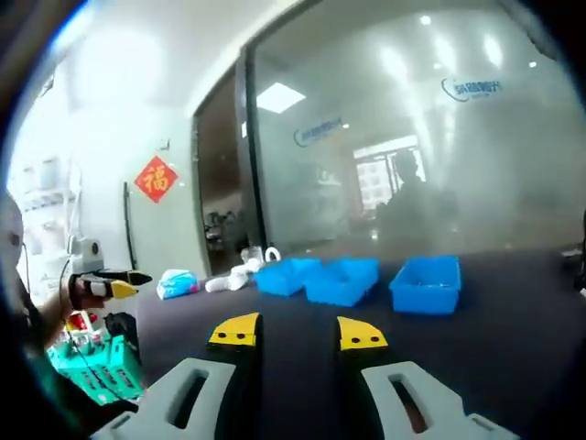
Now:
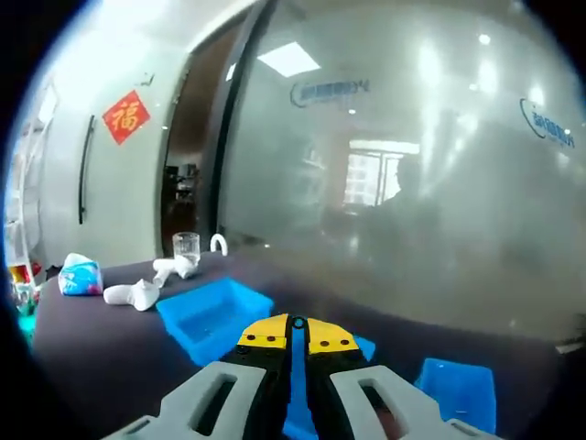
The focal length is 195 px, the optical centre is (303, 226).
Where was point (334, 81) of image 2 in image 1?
[319, 122]
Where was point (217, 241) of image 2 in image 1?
[271, 253]
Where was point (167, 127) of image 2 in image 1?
[195, 182]
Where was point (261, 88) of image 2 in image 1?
[271, 138]
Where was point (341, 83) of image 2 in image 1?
[324, 123]
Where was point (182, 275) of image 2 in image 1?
[256, 271]
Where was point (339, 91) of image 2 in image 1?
[324, 129]
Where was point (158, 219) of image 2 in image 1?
[207, 259]
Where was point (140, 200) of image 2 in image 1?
[187, 246]
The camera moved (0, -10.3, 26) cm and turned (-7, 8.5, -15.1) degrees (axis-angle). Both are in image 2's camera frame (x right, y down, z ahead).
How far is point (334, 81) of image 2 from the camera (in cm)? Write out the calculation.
Same point in image 1: (319, 122)
Lens distortion: too large to triangulate
Depth ≈ 40.6 cm
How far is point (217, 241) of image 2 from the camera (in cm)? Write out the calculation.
Same point in image 1: (271, 253)
Lens distortion: too large to triangulate
Depth ≈ 66.0 cm
